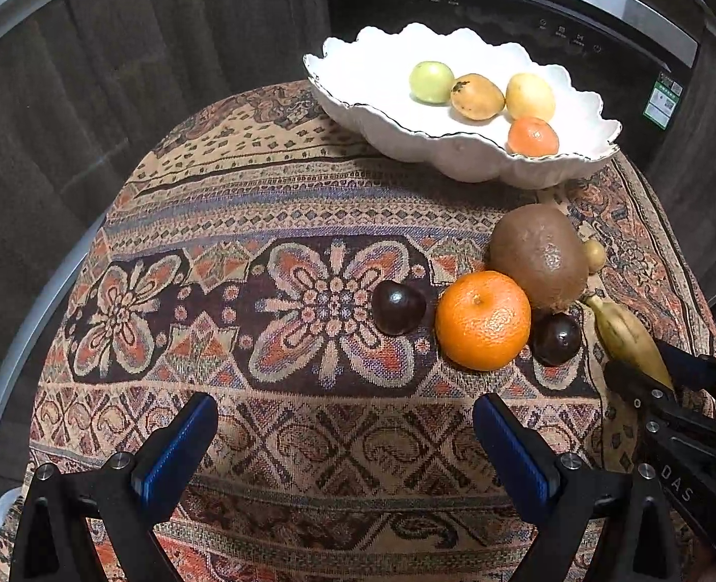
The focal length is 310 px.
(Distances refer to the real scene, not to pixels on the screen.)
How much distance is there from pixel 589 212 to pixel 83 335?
41.2 cm

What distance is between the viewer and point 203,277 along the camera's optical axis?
18.3 centimetres

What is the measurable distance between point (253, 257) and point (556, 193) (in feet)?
0.794

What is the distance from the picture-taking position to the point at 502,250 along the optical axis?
0.498 feet

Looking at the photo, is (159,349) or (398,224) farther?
(398,224)

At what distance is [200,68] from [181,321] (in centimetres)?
39.7

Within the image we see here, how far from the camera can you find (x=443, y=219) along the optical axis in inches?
7.99

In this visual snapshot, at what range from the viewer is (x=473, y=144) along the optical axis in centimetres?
14.5

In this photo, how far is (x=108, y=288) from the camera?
0.184 meters

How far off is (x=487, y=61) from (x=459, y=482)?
410mm

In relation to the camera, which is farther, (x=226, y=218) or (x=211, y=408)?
(x=226, y=218)

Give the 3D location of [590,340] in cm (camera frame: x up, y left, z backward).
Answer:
(-2.8, -14.3, -15.2)

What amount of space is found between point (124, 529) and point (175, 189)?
10.69 inches

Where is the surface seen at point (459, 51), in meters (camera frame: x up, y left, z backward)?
(0.288, -0.124, -0.281)

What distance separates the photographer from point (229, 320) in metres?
0.169

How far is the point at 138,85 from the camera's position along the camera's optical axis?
0.263m

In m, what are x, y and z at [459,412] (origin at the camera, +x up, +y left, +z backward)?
(-0.059, -0.050, -0.140)

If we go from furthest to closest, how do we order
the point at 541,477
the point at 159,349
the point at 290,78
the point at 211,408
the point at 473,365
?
1. the point at 290,78
2. the point at 159,349
3. the point at 473,365
4. the point at 211,408
5. the point at 541,477

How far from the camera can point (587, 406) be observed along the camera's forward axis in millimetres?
131

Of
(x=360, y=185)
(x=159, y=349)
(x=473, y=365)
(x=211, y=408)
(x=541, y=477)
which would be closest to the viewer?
(x=541, y=477)

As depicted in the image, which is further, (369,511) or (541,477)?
(369,511)

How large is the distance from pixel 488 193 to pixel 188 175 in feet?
0.842

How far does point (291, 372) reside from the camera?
15.2 cm
